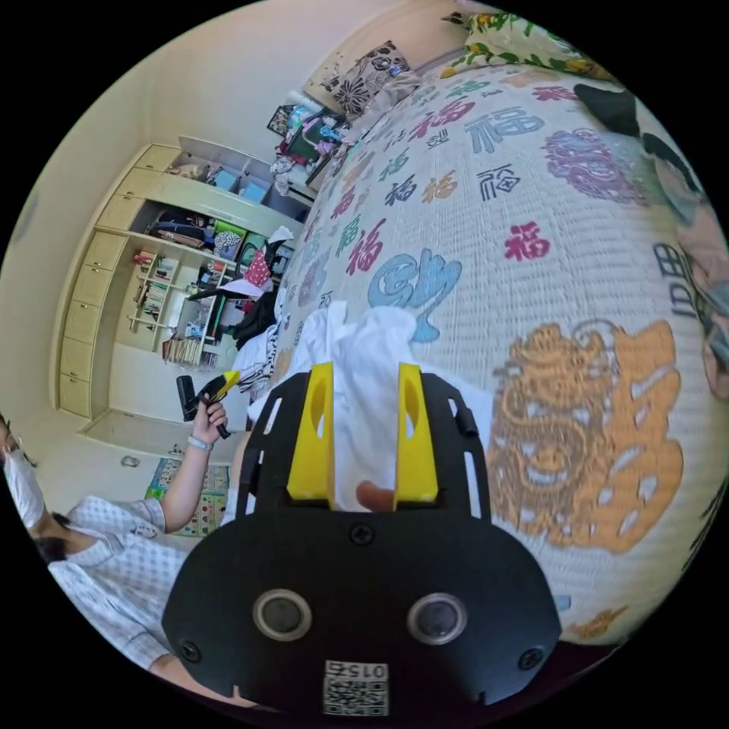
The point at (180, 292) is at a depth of 2022 millimetres.
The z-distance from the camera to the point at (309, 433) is 77 millimetres.
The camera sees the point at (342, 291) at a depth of 409 millimetres.
